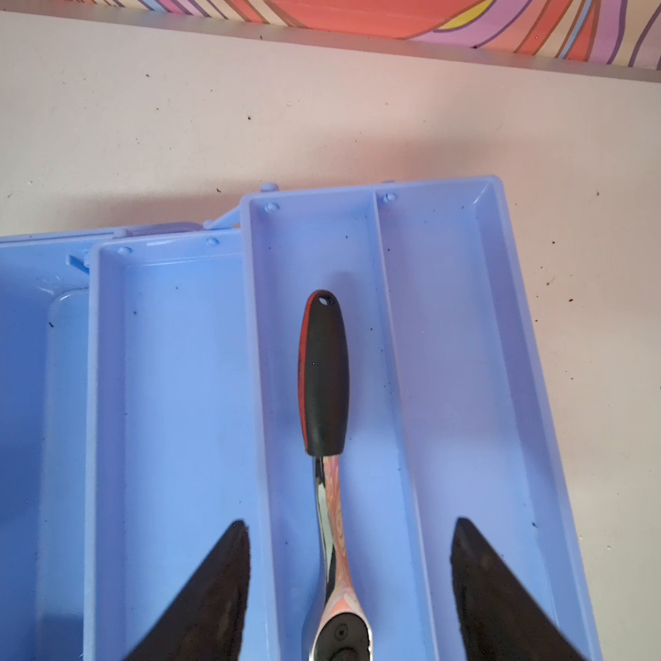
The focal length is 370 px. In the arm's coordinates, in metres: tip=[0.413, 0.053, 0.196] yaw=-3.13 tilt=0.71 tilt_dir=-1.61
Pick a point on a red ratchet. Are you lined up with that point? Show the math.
Red ratchet: at (322, 372)
Spot straight below the gripper: (333, 496)
Offset right in the image ≈ -0.005 m
Offset up in the image ≈ 0.048 m
Image right, in the arm's axes = (cos(yaw), sin(yaw)) = (cos(-3.13), sin(-3.13)) = (-1.000, -0.012)
Image up, in the arm's axes = (-sin(yaw), cos(yaw)) = (0.012, -1.000)
Move = offset right × image right + offset up × image up = -0.005 × (-1.000, -0.012) + 0.048 × (0.012, -1.000) = (0.006, -0.048) m
New position = tip + move = (0.413, 0.053) + (0.006, -0.048) = (0.419, 0.005) m
Distance to move = √(0.006² + (-0.048)²) = 0.048 m
Lined up (within 0.02 m)? 0.048 ≥ 0.02, so no
